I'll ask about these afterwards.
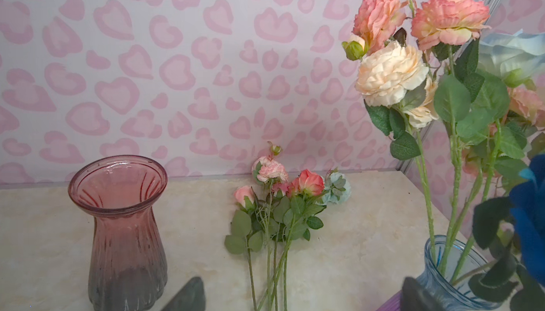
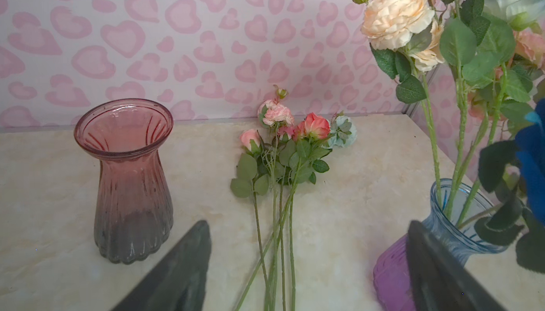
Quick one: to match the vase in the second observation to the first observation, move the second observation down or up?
down
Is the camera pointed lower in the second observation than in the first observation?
yes
